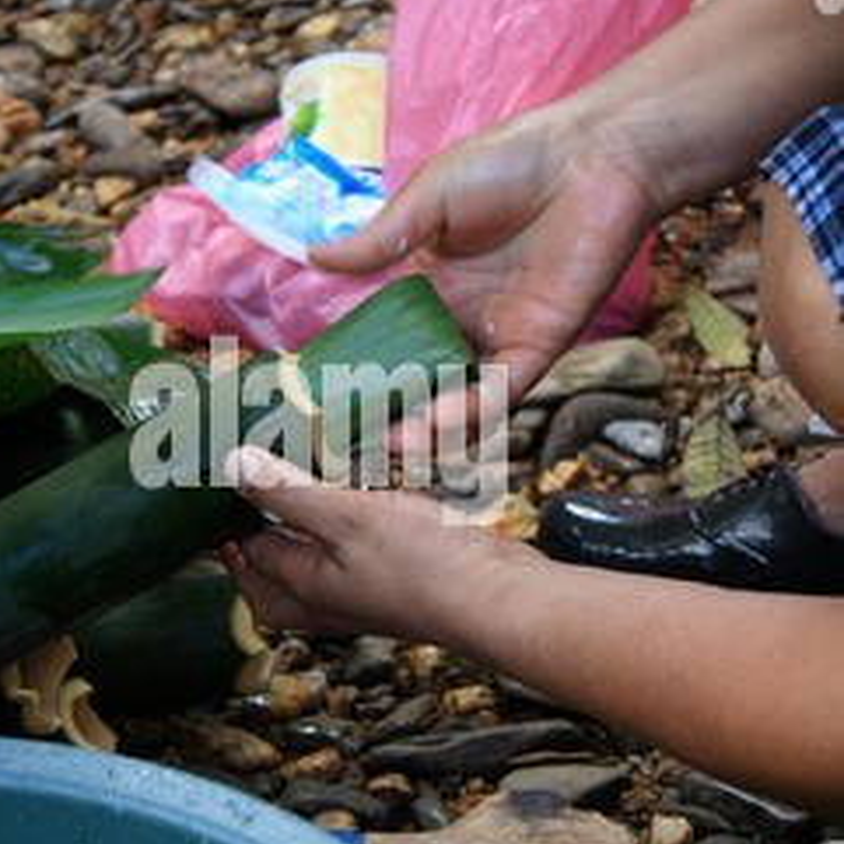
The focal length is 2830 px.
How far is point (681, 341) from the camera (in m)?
1.524
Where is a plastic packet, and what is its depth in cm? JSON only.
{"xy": [292, 197], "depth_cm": 150.9}
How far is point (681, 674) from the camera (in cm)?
104.9
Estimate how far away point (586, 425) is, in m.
1.440
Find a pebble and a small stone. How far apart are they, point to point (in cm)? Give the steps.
Pebble: at (747, 810), depth ≈ 118.9 cm
Small stone: at (481, 751), depth ≈ 123.0 cm
Offset in the image plane ≈ 11.2 cm
Depth offset = 123.0 - 118.9 = 4.1 cm
Total distance = √(offset in the image plane² + depth offset²) = √(11.2² + 4.1²) = 11.9 cm
